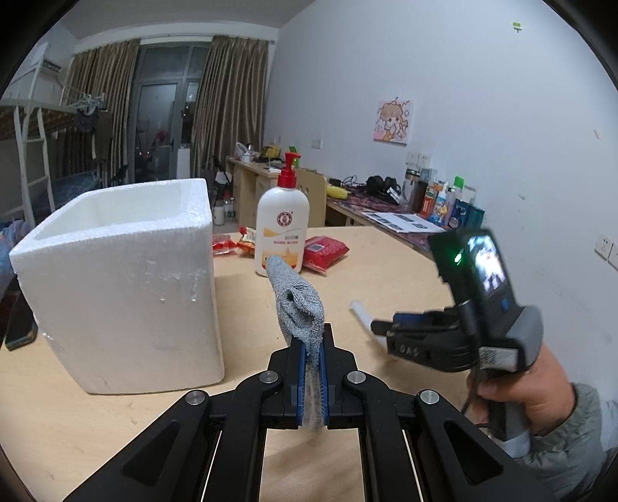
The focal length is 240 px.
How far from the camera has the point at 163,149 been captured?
271.1 centimetres

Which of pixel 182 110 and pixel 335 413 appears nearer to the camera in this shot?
pixel 335 413

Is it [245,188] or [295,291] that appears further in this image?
[245,188]

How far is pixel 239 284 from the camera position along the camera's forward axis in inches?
14.18

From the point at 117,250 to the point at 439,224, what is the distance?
112.5cm

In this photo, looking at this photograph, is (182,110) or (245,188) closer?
(245,188)

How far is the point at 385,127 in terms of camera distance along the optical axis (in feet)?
4.313

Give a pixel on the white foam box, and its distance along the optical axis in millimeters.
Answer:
(116, 286), 114 millimeters

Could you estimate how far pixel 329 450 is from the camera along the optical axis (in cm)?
15.8

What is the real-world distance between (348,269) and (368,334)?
179 mm

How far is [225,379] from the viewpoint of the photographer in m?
0.208

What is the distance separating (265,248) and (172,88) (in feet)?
12.432

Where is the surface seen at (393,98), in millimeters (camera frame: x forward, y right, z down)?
(1188, 537, -1106)

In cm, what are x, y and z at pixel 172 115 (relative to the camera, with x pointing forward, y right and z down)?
(251.4, -203.1, -225.6)

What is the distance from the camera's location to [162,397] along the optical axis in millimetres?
170

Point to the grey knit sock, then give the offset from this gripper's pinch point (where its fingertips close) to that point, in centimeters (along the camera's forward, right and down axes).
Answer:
(299, 309), offset (-1.5, -0.5, -1.5)

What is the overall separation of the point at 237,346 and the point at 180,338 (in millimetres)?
103

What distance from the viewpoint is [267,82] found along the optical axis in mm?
2813

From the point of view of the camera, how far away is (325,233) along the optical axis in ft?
2.034
